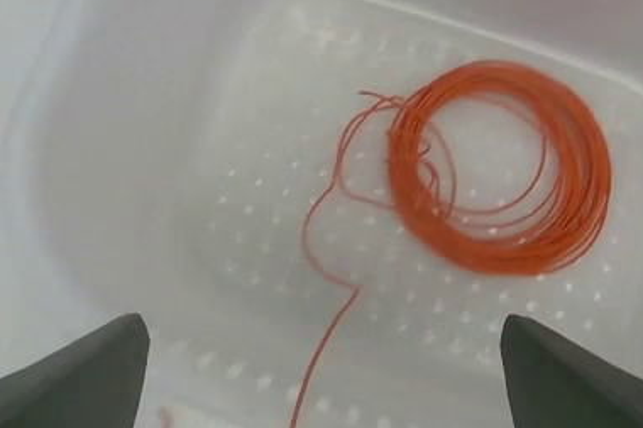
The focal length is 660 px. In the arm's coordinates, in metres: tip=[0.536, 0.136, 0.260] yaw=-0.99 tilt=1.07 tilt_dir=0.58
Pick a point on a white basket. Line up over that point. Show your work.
White basket: pixel (120, 73)
Spot straight below the gripper: (330, 364)
Gap right in the image ≈ -0.096 m
Gap up in the image ≈ 0.130 m
Image right, in the arm's axes = (cos(yaw), sin(yaw)) = (cos(-0.99), sin(-0.99)) = (0.549, -0.836)
Image up, in the arm's axes = (-sin(yaw), cos(yaw)) = (0.836, 0.549)
Move = gap right · image right + gap up · image up = -0.096 · (0.549, -0.836) + 0.130 · (0.836, 0.549) = (0.056, 0.152) m
New position = tip + move = (0.536, 0.136) + (0.056, 0.152) = (0.592, 0.288) m
Length of the move = √(0.056² + 0.152²) = 0.162 m
Lined up before moving (within 0.02 m)? 0.162 ≥ 0.02, so no
